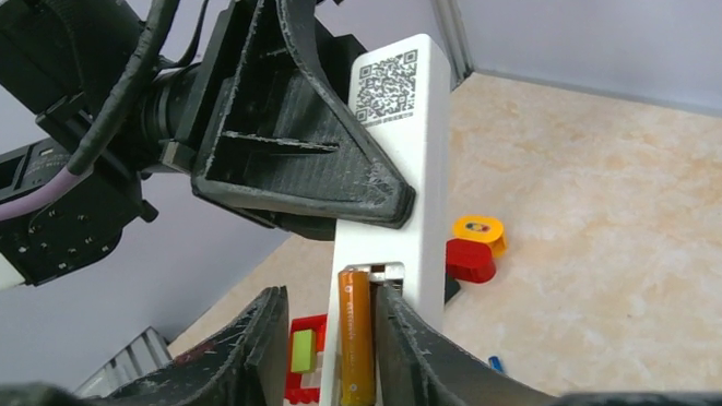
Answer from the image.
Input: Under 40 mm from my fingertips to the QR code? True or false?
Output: false
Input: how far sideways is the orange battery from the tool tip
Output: right: 8 mm
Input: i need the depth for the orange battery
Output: 147 mm
